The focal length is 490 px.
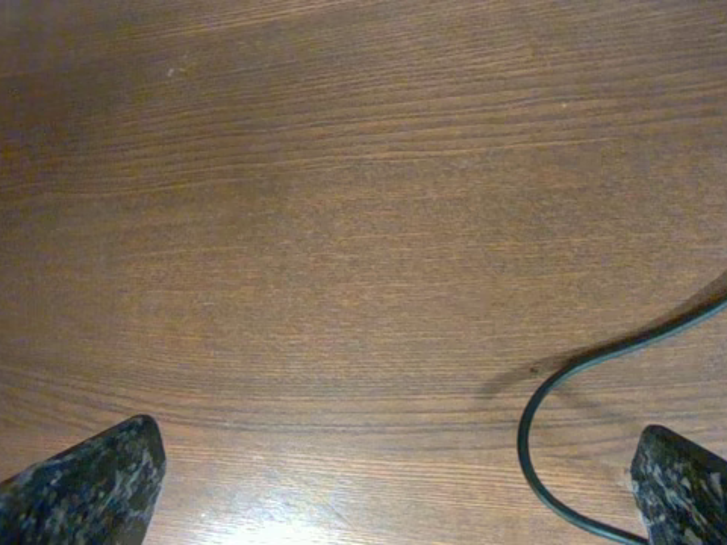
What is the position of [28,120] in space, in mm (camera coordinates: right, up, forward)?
(-264, 120, 412)

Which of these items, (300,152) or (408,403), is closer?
(408,403)

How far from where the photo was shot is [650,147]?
24.5cm

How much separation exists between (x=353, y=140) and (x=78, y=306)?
24.2 cm

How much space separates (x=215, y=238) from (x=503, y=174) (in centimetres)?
19.3

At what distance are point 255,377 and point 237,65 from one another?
0.689 ft

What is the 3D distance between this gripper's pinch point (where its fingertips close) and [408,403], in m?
0.197

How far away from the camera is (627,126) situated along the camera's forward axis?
0.820ft

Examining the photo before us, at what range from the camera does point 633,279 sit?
245mm

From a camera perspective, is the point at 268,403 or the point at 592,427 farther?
the point at 268,403

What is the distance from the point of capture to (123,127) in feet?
1.234

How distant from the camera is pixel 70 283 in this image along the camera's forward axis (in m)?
0.385

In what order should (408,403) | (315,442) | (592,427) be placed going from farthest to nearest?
(315,442)
(408,403)
(592,427)

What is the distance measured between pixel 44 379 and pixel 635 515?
0.409 metres

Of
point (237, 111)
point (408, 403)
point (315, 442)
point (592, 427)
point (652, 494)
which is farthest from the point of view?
point (237, 111)

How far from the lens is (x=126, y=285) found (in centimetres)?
36.6

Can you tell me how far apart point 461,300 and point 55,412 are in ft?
1.033

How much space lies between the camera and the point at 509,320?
10.52 inches

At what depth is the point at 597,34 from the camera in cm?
25.8

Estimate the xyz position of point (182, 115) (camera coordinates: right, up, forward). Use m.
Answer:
(-0.126, 0.110, 0.357)

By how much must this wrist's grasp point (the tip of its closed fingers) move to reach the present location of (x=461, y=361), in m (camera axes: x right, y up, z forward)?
(0.048, -0.017, 0.181)

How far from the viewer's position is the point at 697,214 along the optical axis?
23.6 centimetres

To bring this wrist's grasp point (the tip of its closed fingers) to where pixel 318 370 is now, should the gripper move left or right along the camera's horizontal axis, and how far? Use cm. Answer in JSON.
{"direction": "left", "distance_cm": 3.5}

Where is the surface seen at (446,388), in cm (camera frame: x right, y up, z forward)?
(4.8, -6.6, 27.8)

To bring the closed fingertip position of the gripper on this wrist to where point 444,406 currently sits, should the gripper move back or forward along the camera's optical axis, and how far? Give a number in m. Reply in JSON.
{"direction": "forward", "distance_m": 0.183}

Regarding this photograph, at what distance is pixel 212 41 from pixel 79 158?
0.451 ft

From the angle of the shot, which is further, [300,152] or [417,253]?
[300,152]
